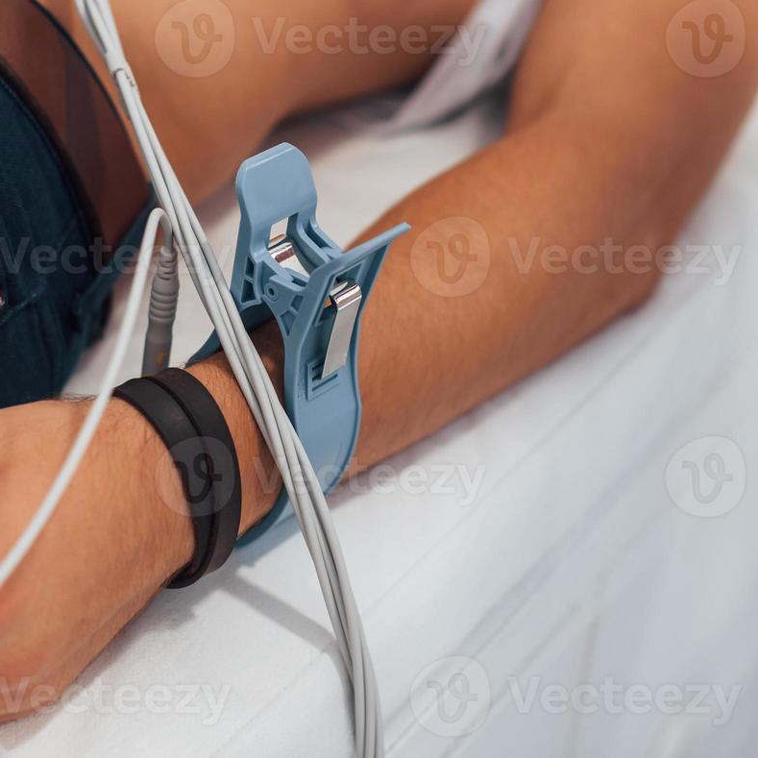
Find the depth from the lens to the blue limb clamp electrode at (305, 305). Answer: 46.9 cm
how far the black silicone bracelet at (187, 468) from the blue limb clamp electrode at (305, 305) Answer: 7.0 cm
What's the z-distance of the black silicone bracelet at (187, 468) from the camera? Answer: 48.4 cm
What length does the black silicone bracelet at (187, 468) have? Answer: 6.8 cm
